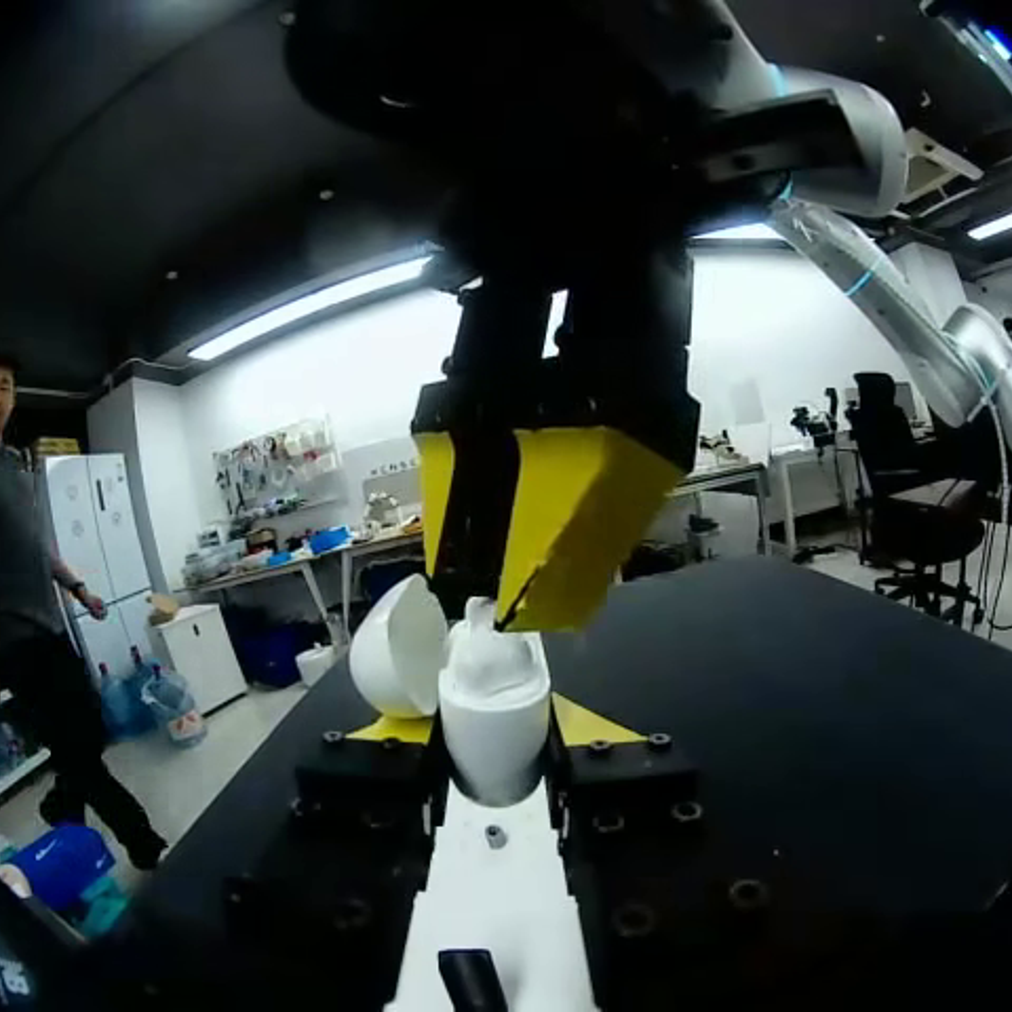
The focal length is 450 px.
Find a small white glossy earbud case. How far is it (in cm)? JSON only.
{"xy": [494, 717], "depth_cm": 8.1}
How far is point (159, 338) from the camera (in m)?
2.60
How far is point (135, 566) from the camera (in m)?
2.49
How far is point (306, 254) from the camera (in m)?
2.51
